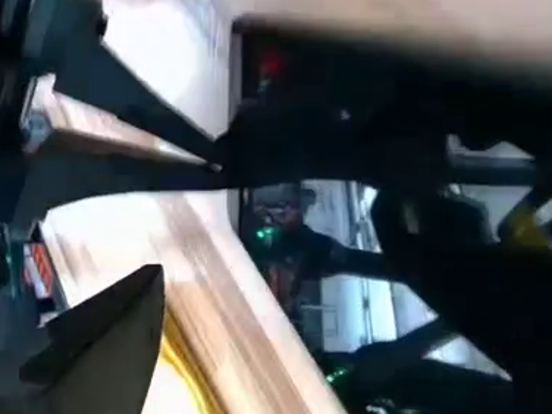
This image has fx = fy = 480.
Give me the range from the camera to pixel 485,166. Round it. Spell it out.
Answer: Eleven centimetres
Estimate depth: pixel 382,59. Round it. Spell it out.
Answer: Twelve centimetres
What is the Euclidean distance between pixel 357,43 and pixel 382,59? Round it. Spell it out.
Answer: One centimetre
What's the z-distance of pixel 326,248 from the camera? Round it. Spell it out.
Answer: Fifteen centimetres
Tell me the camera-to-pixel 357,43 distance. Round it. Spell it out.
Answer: Thirteen centimetres
